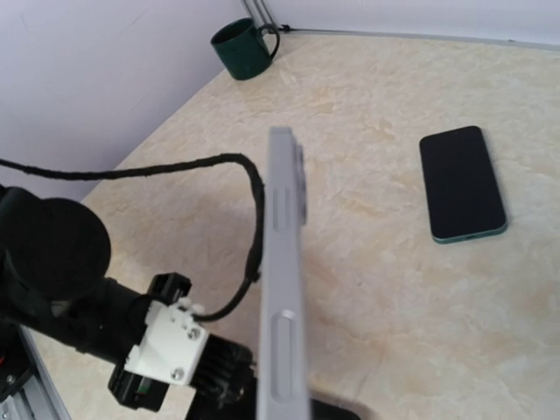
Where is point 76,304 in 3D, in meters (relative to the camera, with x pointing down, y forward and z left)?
(0.062, 0.277, 0.132)

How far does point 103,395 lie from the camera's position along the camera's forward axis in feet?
1.450

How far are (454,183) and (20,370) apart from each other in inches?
22.09

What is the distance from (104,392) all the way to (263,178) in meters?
0.320

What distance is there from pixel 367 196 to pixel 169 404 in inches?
11.58

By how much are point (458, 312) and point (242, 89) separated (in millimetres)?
568

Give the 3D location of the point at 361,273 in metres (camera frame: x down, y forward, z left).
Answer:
(0.059, 0.413, -0.081)

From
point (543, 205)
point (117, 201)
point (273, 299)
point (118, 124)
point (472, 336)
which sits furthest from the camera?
point (118, 124)

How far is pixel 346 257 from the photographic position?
1.422 feet

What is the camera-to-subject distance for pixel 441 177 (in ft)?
1.441

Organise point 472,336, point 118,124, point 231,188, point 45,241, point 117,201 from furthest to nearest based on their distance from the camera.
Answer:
point 118,124
point 117,201
point 231,188
point 472,336
point 45,241

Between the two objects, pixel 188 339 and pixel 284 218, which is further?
pixel 188 339

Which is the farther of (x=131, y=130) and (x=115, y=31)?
(x=131, y=130)

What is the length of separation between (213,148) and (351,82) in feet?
0.763

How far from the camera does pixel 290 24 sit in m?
0.906

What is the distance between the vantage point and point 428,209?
1.380ft

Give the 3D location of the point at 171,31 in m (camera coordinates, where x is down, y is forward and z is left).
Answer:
(-0.351, 0.831, 0.204)

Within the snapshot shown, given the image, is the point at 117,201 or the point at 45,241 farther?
the point at 117,201

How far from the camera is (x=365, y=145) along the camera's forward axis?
53.5 cm

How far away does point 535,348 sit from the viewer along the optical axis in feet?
0.975

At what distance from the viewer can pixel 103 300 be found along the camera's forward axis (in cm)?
29.2

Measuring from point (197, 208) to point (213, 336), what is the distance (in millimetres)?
356

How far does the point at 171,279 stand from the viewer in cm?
31.3
